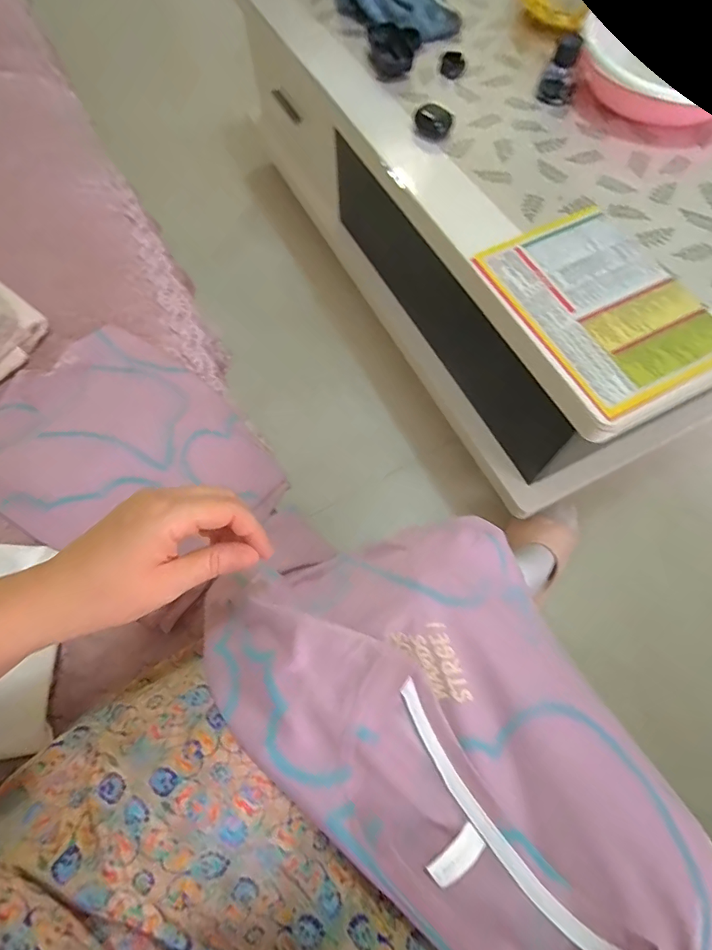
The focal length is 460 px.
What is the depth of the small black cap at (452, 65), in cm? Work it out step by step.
Opposite edges: (452, 50), (452, 80)
Real size ≈ 4.6 cm
Size in pixels = 80 - 50 = 30 px
Distance = focal length * real size / size in pixels = 460 * 4.6 / 30 = 70.5 cm
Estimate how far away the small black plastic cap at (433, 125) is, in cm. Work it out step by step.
Opposite edges: (413, 120), (453, 120)
Real size ≈ 5.9 cm
Size in pixels = 453 - 413 = 40 px
Distance = focal length * real size / size in pixels = 460 * 5.9 / 40 = 67.8 cm
